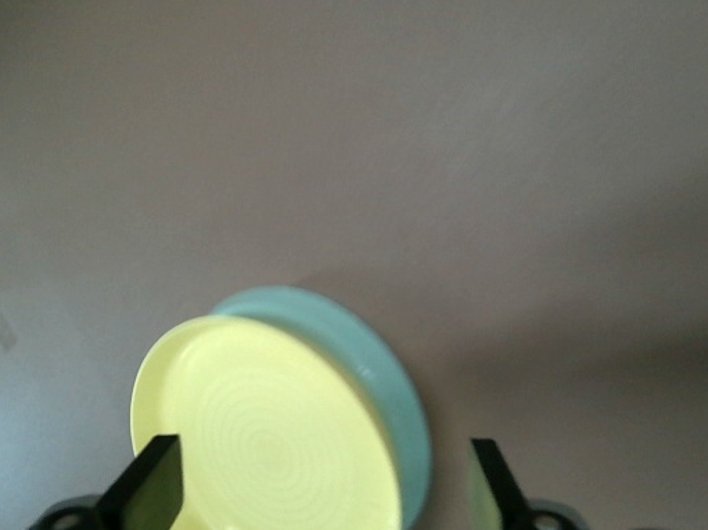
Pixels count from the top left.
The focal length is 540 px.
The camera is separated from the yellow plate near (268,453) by 322 mm.
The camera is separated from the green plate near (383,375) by 294 mm.
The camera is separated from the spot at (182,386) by 341 mm.
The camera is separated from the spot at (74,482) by 470 mm.
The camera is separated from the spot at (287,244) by 322 mm.
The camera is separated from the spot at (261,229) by 329 mm.
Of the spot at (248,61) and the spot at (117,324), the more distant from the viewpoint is the spot at (117,324).
